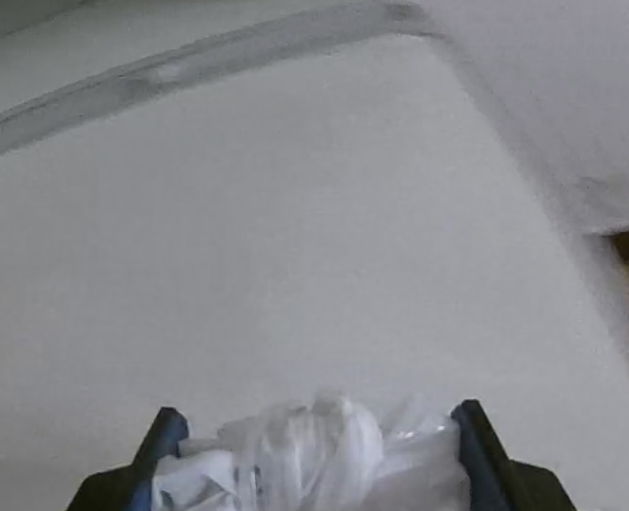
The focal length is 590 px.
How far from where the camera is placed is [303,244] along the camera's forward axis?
219 millimetres

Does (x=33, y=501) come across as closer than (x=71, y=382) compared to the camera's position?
Yes

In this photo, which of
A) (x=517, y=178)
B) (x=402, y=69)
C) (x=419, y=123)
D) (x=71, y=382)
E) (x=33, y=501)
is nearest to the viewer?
(x=33, y=501)

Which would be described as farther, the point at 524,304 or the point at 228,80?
the point at 228,80

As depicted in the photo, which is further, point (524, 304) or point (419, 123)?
point (419, 123)

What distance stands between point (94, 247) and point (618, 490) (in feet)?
0.721

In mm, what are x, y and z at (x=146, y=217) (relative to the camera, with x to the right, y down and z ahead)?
(-74, -17, 248)

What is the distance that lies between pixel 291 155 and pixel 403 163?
5.0cm

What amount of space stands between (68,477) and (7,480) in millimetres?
27

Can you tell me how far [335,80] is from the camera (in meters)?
0.288

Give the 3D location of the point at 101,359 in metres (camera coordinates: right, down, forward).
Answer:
(-0.079, 0.038, 0.203)

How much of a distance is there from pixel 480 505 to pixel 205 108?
250 mm

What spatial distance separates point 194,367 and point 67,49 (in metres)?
0.316

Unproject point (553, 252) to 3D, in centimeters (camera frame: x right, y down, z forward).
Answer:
(8.4, -0.1, 19.3)

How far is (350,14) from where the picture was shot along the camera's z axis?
0.332m

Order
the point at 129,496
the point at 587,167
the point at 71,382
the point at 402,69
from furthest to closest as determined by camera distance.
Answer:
the point at 587,167
the point at 402,69
the point at 71,382
the point at 129,496

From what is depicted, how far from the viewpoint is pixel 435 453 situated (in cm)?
10.9

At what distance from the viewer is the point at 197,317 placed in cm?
20.6

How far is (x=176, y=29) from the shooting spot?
36.9 centimetres

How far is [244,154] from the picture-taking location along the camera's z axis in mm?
262

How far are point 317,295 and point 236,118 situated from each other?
12.2 centimetres

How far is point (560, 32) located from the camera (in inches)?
23.24

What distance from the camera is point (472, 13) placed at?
563 mm
